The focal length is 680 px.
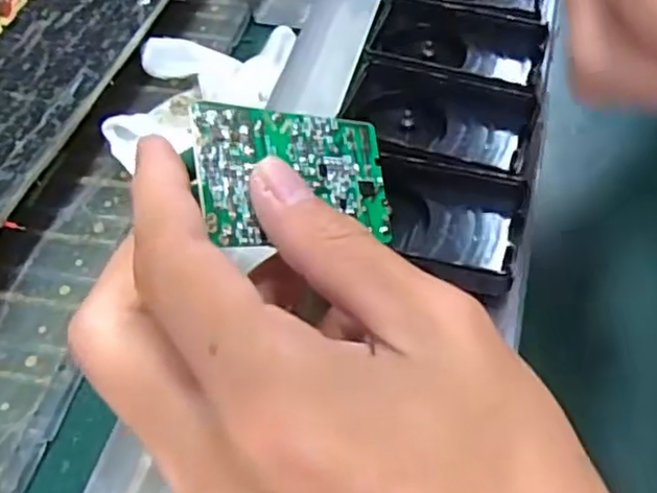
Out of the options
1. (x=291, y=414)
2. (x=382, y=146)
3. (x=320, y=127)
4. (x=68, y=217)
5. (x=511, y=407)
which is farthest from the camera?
(x=68, y=217)

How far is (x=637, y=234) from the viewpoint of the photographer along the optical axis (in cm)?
27.7

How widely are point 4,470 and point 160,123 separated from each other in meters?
0.163

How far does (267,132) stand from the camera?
18.1 cm

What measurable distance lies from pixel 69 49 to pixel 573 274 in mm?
257

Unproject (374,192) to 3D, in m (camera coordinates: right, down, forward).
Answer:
(0.014, -0.016, 0.201)

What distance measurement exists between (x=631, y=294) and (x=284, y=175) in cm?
17.8

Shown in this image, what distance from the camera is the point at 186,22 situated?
393 millimetres

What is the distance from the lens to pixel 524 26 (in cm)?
28.4

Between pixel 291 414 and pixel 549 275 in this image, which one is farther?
pixel 549 275

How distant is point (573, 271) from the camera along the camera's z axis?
286 mm

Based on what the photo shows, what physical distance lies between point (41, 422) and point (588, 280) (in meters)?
0.226

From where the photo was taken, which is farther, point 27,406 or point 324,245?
point 27,406

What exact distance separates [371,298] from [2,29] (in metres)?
0.279

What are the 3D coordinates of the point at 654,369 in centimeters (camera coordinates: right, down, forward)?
(13.2, 5.0, 26.7)

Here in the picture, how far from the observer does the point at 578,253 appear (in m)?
0.287

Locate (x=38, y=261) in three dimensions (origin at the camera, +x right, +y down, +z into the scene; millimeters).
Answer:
(-125, 7, 300)

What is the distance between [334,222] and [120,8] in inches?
9.76

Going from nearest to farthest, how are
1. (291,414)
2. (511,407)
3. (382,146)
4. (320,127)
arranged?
(291,414), (511,407), (320,127), (382,146)

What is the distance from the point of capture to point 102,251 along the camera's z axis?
11.93 inches

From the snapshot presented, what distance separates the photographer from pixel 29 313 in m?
0.286

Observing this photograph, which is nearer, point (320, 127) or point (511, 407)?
point (511, 407)

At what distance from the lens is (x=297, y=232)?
160 millimetres
